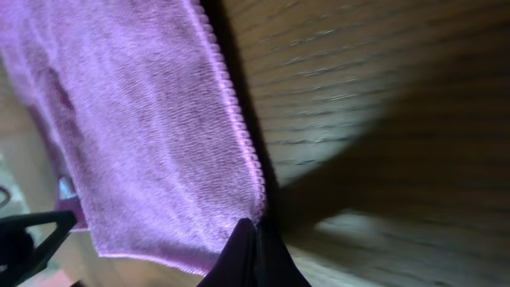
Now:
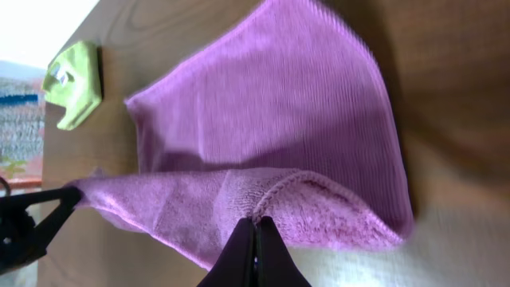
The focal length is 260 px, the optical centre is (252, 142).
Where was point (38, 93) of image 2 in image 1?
out of view
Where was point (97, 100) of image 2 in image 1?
out of view
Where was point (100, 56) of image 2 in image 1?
out of view
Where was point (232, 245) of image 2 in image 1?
on the gripper
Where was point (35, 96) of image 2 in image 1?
out of view
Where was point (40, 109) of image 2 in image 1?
out of view
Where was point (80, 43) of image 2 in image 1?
out of view
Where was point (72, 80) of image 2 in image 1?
out of view
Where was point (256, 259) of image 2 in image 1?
on the gripper
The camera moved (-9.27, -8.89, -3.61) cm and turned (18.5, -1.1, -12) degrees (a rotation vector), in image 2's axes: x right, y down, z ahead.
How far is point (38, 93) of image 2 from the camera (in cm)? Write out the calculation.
Match in image 1: out of view, so can't triangulate
Depth by eye ≈ 96.3 cm
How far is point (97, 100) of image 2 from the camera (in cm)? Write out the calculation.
Match in image 1: out of view, so can't triangulate
Depth by eye ≈ 44.1 cm
